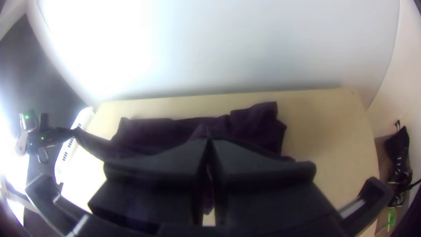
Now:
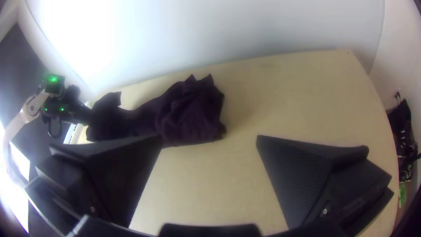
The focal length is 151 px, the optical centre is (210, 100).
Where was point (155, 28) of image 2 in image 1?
[162, 47]
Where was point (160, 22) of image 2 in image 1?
[166, 41]
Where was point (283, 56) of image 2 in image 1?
[287, 93]
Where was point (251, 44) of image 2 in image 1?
[256, 73]
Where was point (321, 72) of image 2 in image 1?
[321, 114]
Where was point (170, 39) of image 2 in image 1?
[176, 59]
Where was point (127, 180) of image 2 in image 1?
on the gripper
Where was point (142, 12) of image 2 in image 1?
[149, 30]
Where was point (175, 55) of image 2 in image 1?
[179, 75]
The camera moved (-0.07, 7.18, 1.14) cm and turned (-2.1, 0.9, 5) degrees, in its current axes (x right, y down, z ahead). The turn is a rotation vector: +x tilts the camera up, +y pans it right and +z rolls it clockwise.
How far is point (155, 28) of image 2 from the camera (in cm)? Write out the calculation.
In image 1: (162, 47)
Lens distortion: too large to triangulate
Depth by eye ≈ 49.4 cm
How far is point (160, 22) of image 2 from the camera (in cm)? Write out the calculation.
In image 1: (166, 41)
Lens distortion: too large to triangulate
Depth by eye ≈ 47.2 cm
